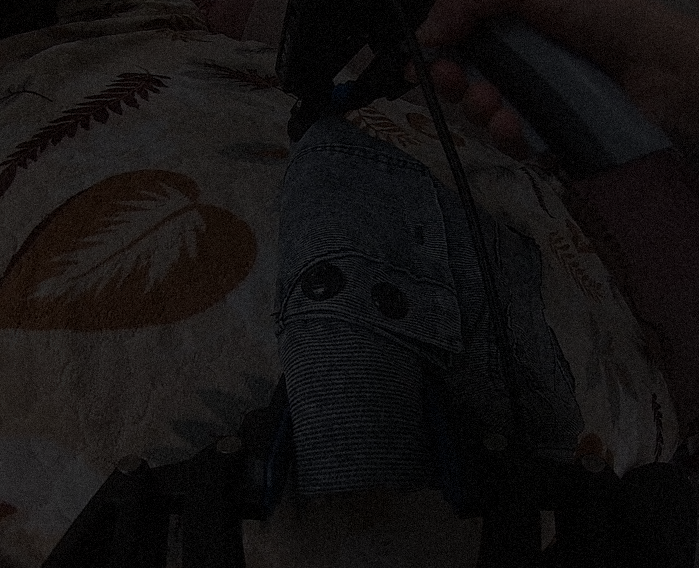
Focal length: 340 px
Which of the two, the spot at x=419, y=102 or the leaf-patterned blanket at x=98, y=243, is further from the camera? the spot at x=419, y=102
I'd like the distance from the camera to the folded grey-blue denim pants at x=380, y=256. 12.6 cm
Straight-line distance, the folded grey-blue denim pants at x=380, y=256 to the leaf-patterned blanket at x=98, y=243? 13.6 cm
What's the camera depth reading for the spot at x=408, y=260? 13.2 cm
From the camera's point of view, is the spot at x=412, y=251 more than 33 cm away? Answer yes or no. no
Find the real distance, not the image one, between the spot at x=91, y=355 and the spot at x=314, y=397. 9.3 cm
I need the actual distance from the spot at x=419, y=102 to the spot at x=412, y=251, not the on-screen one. 61.8 cm
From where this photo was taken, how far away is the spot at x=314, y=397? 9.5 cm
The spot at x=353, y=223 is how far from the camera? 13.1 cm
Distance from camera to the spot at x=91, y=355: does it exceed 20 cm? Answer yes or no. no
